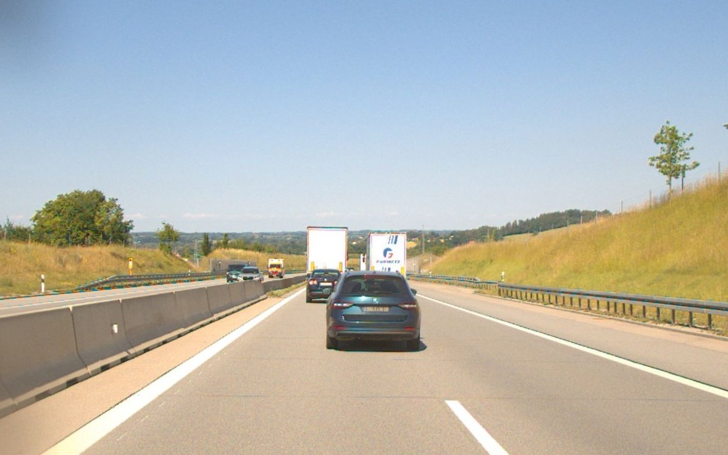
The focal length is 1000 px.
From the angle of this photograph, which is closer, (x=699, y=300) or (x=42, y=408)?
(x=42, y=408)

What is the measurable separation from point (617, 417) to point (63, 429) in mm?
5621

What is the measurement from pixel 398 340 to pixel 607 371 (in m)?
3.59

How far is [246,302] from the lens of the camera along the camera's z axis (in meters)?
40.3

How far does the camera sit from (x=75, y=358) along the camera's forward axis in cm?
1400

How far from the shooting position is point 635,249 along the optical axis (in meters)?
45.7

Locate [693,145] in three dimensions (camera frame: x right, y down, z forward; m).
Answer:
(18.11, -4.29, 55.11)

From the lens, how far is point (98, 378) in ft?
47.1

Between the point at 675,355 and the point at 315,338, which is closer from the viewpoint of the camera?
the point at 675,355

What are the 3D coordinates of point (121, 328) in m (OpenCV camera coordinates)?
(-4.04, 1.60, 16.57)

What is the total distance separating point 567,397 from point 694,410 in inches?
64.8

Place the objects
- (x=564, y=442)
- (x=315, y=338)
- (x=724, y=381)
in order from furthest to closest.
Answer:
(x=315, y=338)
(x=724, y=381)
(x=564, y=442)

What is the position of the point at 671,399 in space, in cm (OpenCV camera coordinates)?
(374, 199, 1206)

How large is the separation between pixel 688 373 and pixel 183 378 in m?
7.60

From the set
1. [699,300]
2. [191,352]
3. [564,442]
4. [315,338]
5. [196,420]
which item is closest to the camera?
[564,442]

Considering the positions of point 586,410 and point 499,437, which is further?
point 586,410

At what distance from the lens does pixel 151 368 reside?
15.4 meters

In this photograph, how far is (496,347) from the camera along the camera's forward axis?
19.5 meters

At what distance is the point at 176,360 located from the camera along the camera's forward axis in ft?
54.7

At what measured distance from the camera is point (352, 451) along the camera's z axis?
8.35 meters

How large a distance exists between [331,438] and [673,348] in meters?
12.8

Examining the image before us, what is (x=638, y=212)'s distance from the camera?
58225 millimetres

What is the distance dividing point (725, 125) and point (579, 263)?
33.8 feet
